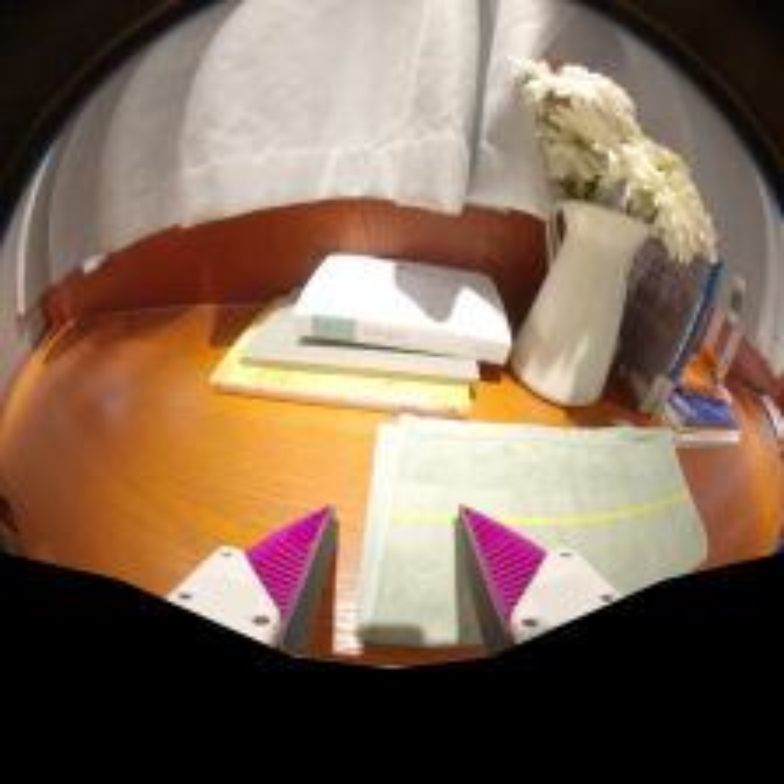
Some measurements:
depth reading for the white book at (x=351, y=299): 31.0 cm
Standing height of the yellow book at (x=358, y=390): 1.9 cm
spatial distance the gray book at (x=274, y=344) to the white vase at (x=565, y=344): 31.0 cm
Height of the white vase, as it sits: 20.7 cm
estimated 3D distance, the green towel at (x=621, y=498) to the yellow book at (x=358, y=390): 27.3 cm
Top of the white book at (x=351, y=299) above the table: 8.3 cm
